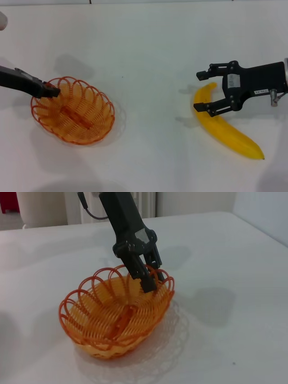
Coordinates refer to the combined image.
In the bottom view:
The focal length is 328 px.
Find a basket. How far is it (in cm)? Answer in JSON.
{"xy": [113, 316], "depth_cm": 43.1}
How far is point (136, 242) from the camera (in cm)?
39.3
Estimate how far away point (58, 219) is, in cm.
190.3
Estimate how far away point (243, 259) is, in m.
0.58
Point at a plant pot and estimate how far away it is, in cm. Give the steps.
Pixel: (39, 194)
Opposite edges: (17, 199), (63, 193)
Size in the image = √((63 − 17)² + (199 − 193)²) = 46 px
True size ≈ 26.1 cm
Distance = focal length × true size / size in the image = 328 × 26.1 / 46 = 186.1 cm
